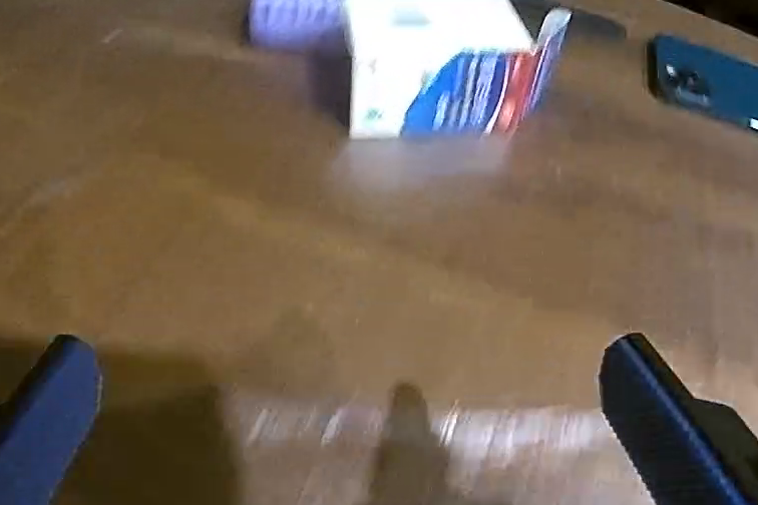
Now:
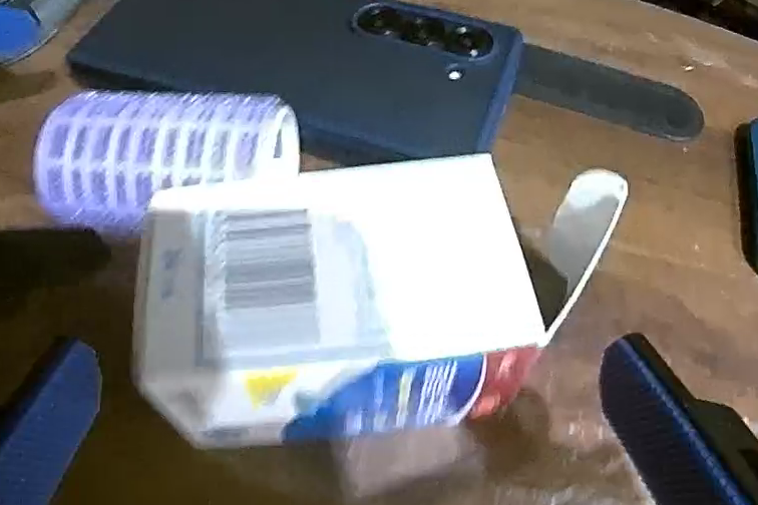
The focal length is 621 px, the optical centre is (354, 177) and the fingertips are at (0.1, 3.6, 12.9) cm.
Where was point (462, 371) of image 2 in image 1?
[497, 69]
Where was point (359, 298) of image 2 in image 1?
[451, 28]
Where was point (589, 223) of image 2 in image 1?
[552, 30]
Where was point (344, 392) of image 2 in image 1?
[444, 70]
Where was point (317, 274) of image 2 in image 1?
[430, 21]
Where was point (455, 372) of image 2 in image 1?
[494, 68]
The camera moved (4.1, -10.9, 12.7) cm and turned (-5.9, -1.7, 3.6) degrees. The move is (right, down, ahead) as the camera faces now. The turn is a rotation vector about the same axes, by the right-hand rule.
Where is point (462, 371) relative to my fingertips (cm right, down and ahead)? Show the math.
Same point in image 1: (497, 69)
Lens distortion: small
Corrected for the turn = (497, 69) rotated by (5.9, 1.7, -3.6) degrees = (511, -9)
Parallax in y = -9 − 371 = -380 px
Pixels from centre = -9 − 177 = -186 px
Depth = (focal length × move down − pixels from centre × move ahead) / parallax = (621 × (-10.9) − (-186) × 12.7) / (-380) = (-6768.9 − (-2362.2)) / (-380) = -4406.7 / (-380) = 11.6 cm
Right of the camera ≈ 2.1 cm
Down from the camera ≈ 3.8 cm
Offset = (right, down, depth) − fingertips = (2.1, 3.8, 11.6) − (0.1, 3.6, 12.9) = (2.0, 0.2, -1.3) cm
Between the fingers? maybe
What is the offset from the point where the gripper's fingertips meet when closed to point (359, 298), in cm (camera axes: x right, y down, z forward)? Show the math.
Same point in image 1: (451, 28)
Lens distortion: small
Corrected for the turn = (451, 28) rotated by (5.9, 1.7, -3.6) degrees = (461, -49)
Parallax in y = -49 − 298 = -347 px
Pixels from centre = -49 − 177 = -226 px
Depth = (focal length × move down − pixels from centre × move ahead) / parallax = (621 × (-10.9) − (-226) × 12.7) / (-347) = (-6768.9 − (-2870.2)) / (-347) = -3898.7 / (-347) = 11.2 cm
Right of the camera = (x − centre x) × depth / focal length = (359 − 354) × 11.2 / 621 = 0.1 cm
Down from the camera = (y − centre y) × depth / focal length = (298 − 177) × 11.2 / 621 = 2.2 cm
Offset = (right, down, depth) − fingertips = (0.1, 2.2, 11.2) − (0.1, 3.6, 12.9) = (0.0, -1.4, -1.7) cm
Between the fingers? no
